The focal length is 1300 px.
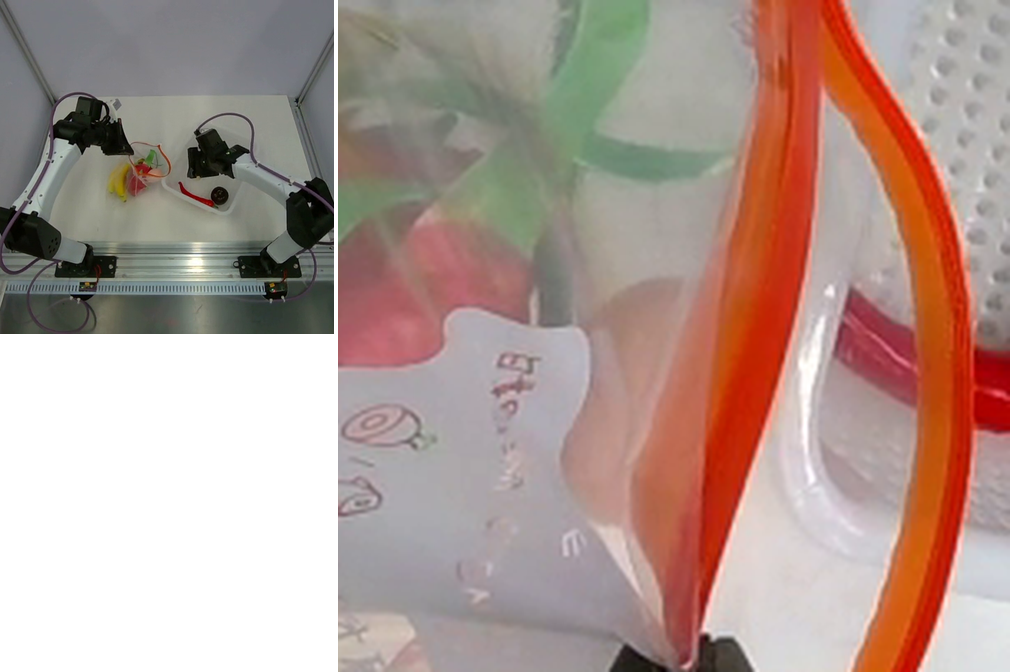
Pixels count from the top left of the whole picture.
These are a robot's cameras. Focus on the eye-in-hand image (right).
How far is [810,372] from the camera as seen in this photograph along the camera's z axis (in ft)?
0.985

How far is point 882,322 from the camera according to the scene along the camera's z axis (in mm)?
406

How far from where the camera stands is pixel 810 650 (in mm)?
443

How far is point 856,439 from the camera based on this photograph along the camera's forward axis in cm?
38.2

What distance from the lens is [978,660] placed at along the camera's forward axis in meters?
0.484

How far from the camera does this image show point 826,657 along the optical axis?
44.7cm
